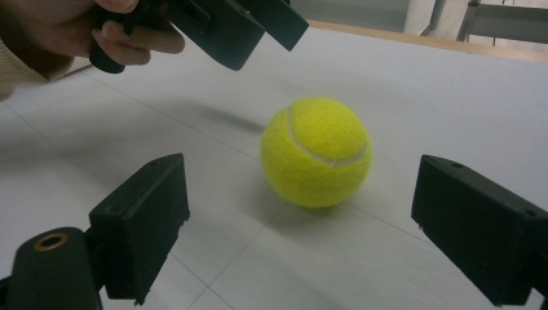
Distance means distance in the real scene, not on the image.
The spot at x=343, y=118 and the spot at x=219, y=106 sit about 169 millimeters from each other.
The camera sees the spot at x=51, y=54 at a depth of 201 millimeters.
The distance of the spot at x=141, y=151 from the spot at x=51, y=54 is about 92 millimeters.
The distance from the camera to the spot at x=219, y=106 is 287 millimeters.
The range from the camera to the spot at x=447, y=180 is 71 millimeters.
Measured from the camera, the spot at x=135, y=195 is 72 millimeters away.
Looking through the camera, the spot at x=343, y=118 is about 149 millimeters away.
